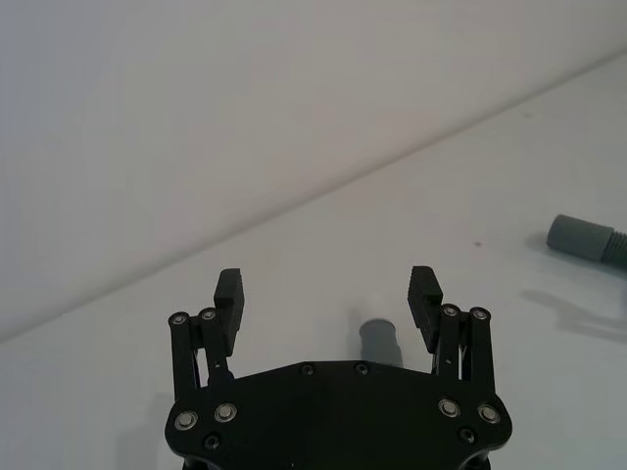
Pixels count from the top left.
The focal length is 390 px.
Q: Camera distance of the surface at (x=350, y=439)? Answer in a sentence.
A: In this image, the depth of the surface at (x=350, y=439) is roughly 3.4 in.
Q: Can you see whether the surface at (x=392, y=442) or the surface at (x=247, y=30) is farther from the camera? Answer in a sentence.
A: For the surface at (x=392, y=442) versus the surface at (x=247, y=30), the deeper object is the surface at (x=247, y=30).
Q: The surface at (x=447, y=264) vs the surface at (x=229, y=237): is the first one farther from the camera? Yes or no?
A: No
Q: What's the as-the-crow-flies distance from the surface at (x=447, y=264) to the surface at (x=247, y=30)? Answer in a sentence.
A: Taking depth into account, the surface at (x=447, y=264) and the surface at (x=247, y=30) are 10.0 in apart.
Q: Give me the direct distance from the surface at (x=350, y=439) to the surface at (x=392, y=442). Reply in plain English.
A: Straight-line distance, the surface at (x=350, y=439) to the surface at (x=392, y=442): 0.4 in.
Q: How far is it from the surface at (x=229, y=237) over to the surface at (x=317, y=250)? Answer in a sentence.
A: Going straight from the surface at (x=229, y=237) to the surface at (x=317, y=250) covers 3.6 in.
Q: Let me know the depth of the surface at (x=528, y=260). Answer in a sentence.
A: From the viewpoint of this photo, the surface at (x=528, y=260) is 12.9 in away.
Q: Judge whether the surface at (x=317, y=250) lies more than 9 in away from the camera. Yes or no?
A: Yes
